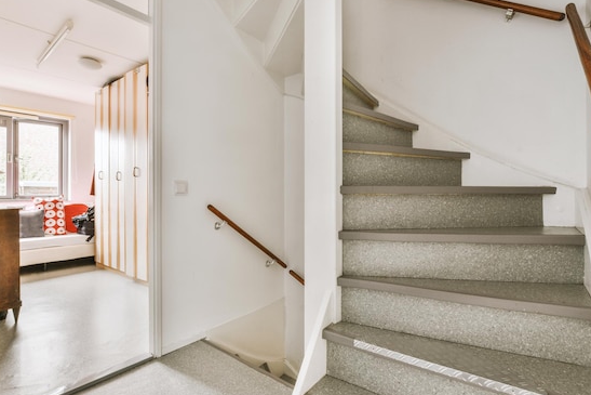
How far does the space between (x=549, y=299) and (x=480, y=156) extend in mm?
1125

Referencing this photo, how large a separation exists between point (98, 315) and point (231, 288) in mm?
1266

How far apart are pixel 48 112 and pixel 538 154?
6.35m

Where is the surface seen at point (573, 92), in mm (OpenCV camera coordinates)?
(1499, -568, 1728)

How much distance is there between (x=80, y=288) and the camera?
11.0ft

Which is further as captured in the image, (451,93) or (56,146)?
(56,146)

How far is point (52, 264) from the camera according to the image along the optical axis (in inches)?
164

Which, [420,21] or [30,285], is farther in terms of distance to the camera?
[30,285]

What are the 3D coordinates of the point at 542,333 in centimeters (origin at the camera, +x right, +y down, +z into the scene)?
(84, 46, 109)

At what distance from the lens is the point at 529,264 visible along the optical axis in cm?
131

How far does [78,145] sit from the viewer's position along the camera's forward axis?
17.3 feet

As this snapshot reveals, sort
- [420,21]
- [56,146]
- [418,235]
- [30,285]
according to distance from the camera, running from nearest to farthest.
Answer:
[418,235]
[420,21]
[30,285]
[56,146]

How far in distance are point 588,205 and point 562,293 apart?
20.5 inches

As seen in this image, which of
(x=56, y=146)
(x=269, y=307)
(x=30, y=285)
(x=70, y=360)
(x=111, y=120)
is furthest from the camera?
(x=56, y=146)

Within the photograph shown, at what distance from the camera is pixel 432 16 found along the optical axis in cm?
220

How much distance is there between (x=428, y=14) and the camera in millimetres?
2222

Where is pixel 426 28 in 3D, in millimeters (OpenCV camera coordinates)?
(930, -1206, 2234)

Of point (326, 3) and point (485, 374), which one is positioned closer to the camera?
point (485, 374)

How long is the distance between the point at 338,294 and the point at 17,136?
5.85 metres

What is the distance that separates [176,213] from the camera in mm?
2045

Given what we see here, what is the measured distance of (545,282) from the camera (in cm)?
130

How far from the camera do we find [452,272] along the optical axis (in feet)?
4.49

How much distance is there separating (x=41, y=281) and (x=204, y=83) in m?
3.23
